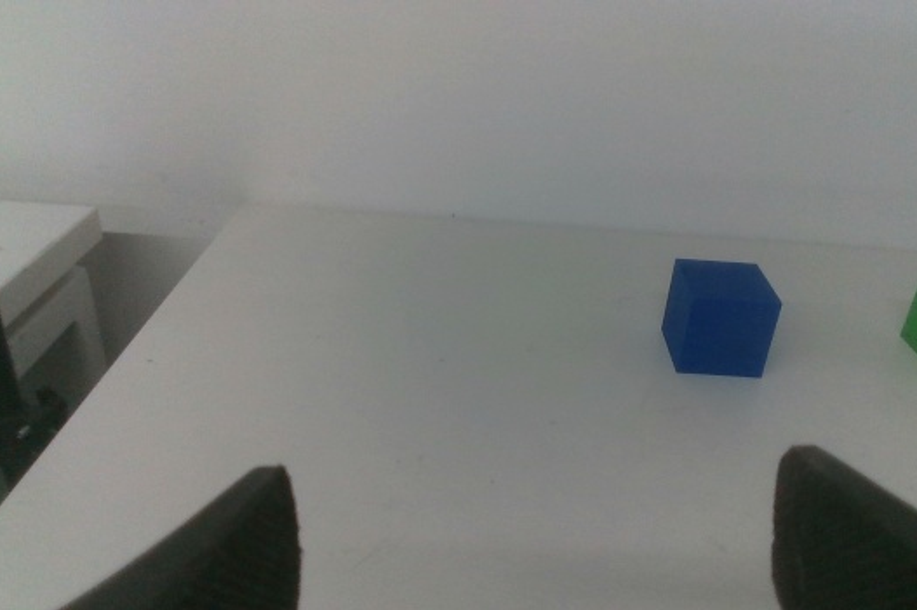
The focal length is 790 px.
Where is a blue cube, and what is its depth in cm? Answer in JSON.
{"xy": [722, 301], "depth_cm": 43.8}
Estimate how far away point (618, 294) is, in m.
0.553
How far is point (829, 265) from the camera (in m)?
0.617
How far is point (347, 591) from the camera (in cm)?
31.1
